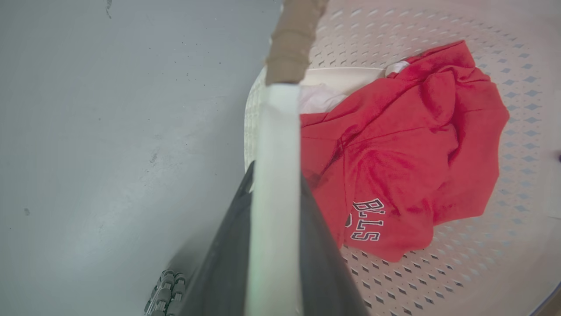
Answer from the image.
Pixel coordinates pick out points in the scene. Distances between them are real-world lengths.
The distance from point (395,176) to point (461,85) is 0.110 m.
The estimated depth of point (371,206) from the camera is 0.211 m.
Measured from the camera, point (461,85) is 0.201 m away.
